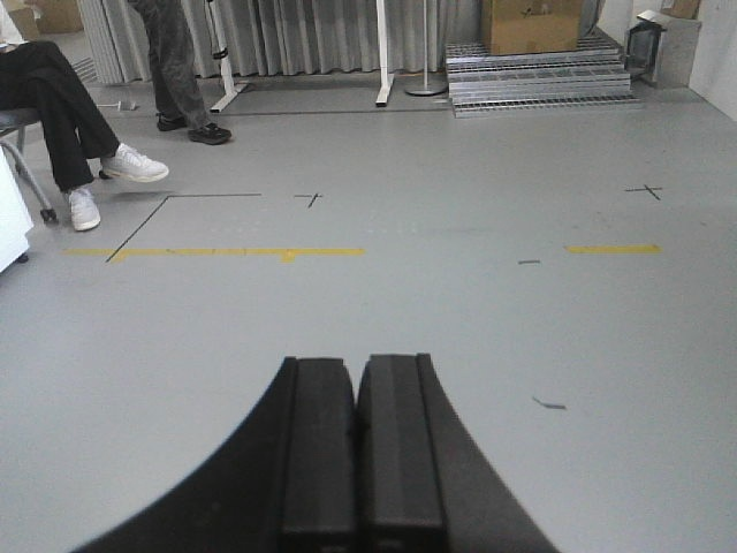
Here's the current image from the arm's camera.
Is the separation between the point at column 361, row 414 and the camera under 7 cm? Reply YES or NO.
NO

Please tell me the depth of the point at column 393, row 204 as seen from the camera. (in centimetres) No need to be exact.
Depth: 222 cm.

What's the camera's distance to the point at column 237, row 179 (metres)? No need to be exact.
Looks like 2.57 m.

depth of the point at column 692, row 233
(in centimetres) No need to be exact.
The point at column 692, row 233 sits about 186 cm away.

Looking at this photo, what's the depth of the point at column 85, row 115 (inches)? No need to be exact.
I'd say 86 in.

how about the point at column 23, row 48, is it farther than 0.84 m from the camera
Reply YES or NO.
YES

